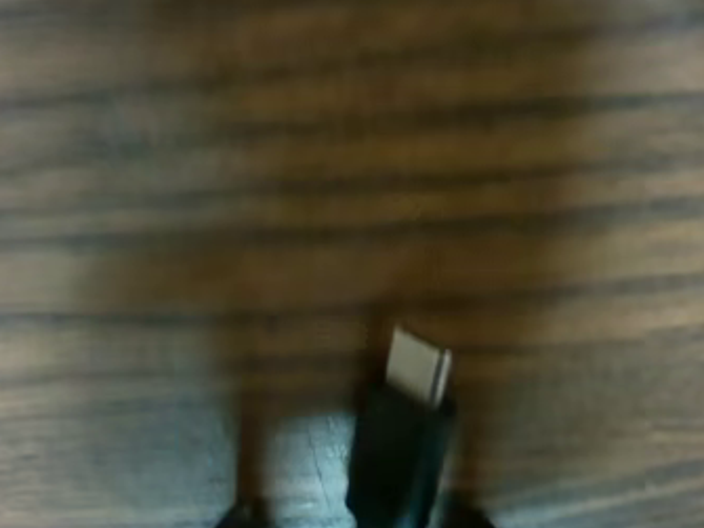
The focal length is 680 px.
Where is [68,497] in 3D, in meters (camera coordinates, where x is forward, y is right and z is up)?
(0.096, -0.040, -0.033)

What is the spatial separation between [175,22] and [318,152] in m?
0.02

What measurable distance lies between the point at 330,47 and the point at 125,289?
0.04 meters

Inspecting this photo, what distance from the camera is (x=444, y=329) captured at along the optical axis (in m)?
0.09

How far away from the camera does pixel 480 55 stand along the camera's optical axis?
0.239 ft

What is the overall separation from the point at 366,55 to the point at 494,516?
65 millimetres

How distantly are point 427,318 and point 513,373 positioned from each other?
14 mm

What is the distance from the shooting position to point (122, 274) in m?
0.08

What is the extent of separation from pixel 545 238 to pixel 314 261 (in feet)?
0.09

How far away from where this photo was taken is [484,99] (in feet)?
0.24

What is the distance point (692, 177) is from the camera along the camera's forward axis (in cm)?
7.8

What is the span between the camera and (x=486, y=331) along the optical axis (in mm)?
85

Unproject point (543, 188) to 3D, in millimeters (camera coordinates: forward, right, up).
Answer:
(78, 22, 9)

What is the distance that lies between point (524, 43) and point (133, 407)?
0.07 m

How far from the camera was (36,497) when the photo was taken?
0.316 ft

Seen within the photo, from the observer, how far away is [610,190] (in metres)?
0.08

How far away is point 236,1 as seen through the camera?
72 mm

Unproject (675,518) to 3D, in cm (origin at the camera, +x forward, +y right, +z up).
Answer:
(9.6, 4.7, -3.7)

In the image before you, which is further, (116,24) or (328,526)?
(328,526)

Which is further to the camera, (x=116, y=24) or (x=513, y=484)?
(x=513, y=484)
